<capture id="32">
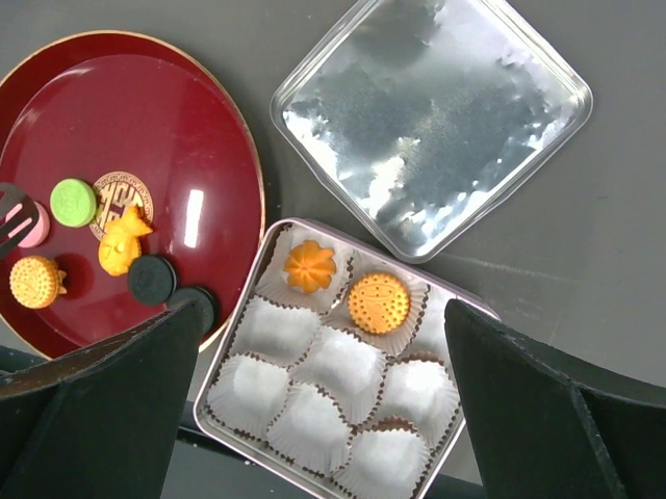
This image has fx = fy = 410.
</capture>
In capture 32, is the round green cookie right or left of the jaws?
left
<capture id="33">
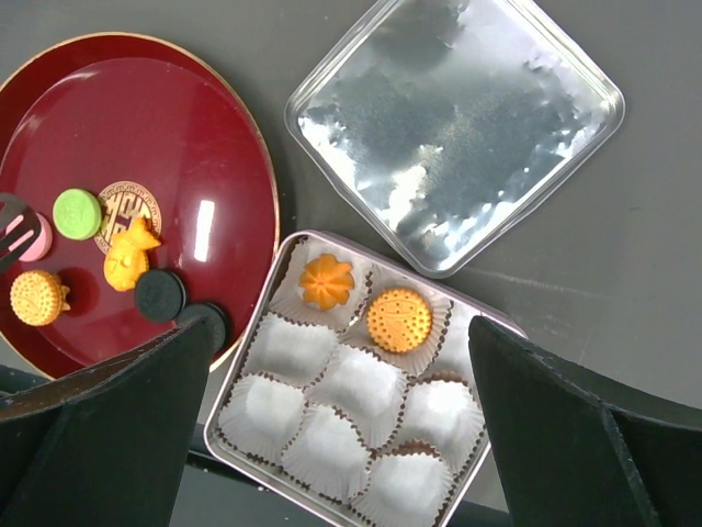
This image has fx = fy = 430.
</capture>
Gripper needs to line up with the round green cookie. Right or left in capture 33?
left
